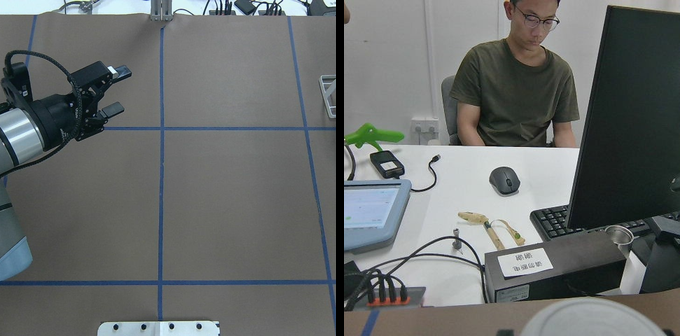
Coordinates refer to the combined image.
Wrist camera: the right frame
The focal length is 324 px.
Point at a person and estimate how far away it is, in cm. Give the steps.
Location: (517, 92)
Endpoints: (456, 73), (572, 73)
Span in pixels = 572 − 456 = 116 px
Real span ≈ 46.1 cm
Depth = focal length × real span / span in pixels = 324 × 46.1 / 116 = 128.8 cm
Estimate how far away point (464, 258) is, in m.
0.611
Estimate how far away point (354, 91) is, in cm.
202.2
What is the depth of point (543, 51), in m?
1.301
